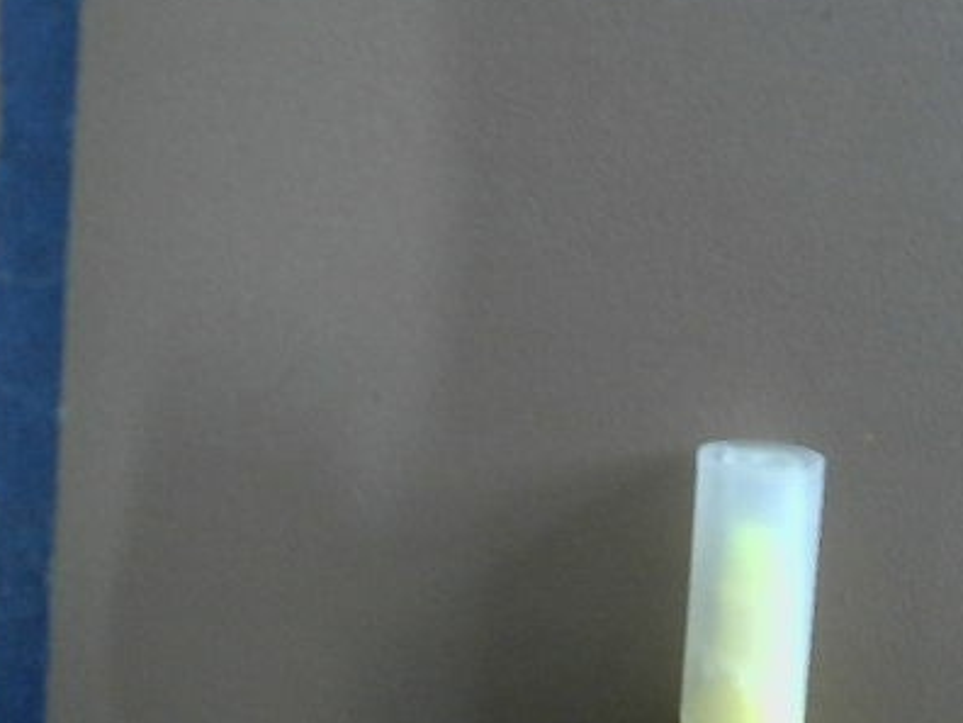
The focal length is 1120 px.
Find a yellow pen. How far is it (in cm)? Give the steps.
Location: (755, 490)
Opposite edges: (684, 657), (805, 665)
Size in pixels = √((805 - 684)² + (665 - 657)²) = 121 px
True size ≈ 1.5 cm
Depth = focal length × true size / size in pixels = 1120 × 1.5 / 121 = 13.9 cm
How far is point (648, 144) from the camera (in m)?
0.14
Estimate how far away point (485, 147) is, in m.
0.14
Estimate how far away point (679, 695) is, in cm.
14.9
